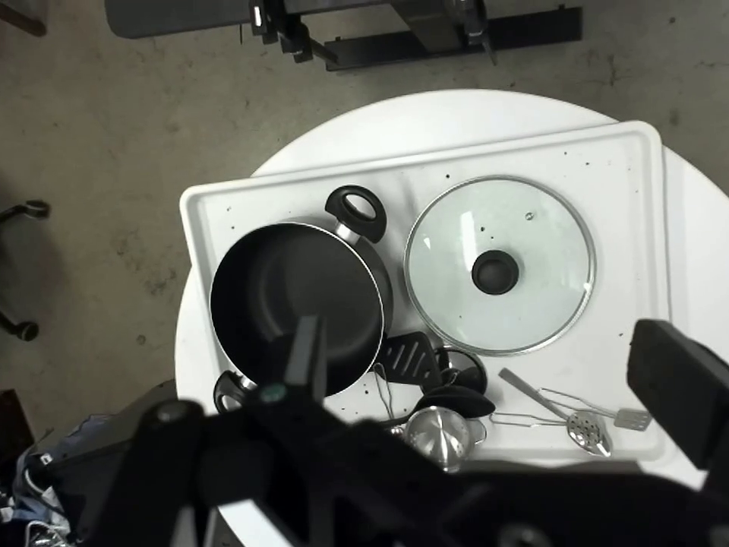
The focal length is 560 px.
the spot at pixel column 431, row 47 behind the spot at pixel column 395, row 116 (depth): 0.53 m
